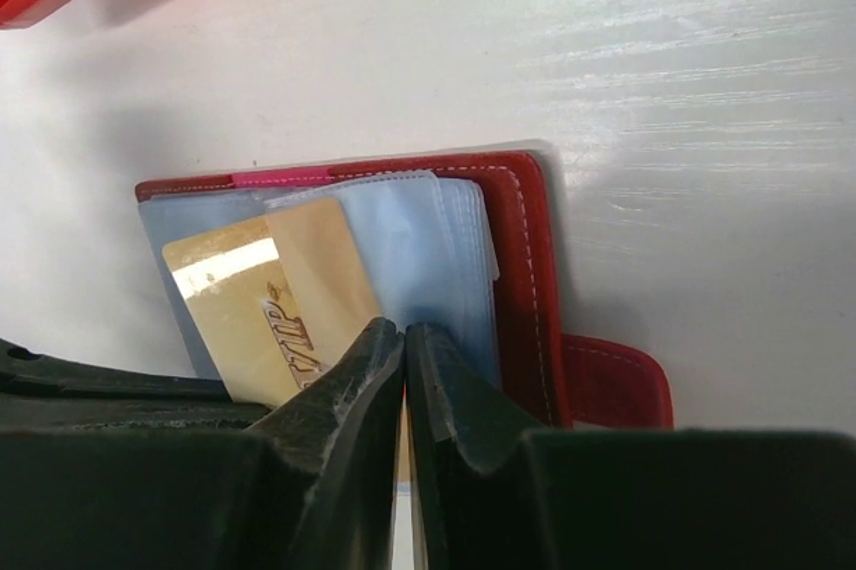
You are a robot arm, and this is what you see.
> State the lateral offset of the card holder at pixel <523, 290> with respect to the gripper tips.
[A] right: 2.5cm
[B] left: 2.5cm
A
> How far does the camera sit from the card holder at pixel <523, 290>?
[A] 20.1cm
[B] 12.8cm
B
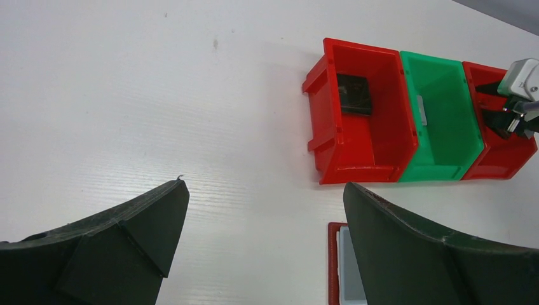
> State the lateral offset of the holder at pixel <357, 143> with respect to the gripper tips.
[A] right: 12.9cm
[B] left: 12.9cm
A
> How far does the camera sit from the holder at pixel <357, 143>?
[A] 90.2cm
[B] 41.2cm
B
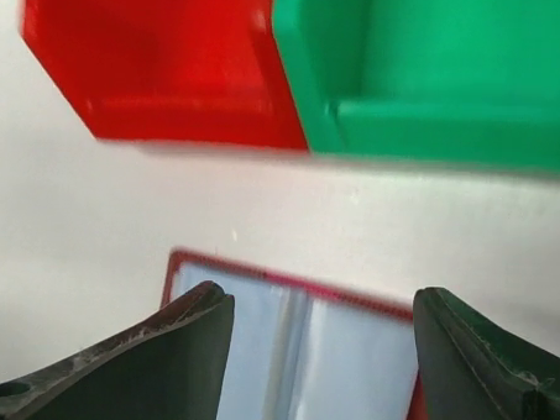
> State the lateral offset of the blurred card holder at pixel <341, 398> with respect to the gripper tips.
right: 0.8cm
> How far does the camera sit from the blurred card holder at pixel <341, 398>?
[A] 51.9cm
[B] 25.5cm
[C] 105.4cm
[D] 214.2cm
B
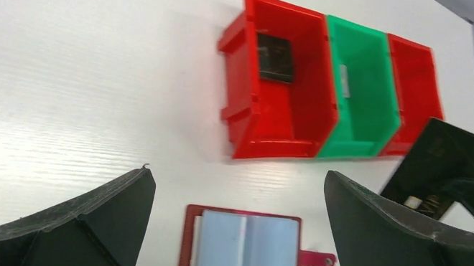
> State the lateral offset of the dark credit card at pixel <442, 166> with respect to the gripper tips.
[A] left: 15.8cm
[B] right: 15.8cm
B
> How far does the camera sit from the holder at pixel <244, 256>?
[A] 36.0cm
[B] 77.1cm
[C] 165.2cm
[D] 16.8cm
A
